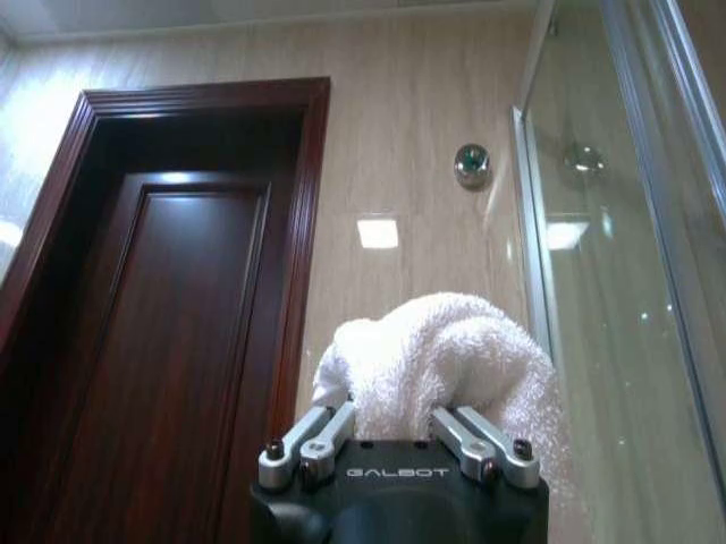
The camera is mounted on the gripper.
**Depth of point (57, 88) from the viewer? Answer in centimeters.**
117.0 centimeters

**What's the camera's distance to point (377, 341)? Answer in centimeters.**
17.0 centimeters

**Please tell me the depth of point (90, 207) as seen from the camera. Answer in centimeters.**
105.1 centimeters

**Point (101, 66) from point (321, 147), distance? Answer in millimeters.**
822 millimeters

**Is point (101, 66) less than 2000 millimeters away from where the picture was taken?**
yes

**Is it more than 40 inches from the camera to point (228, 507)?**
no

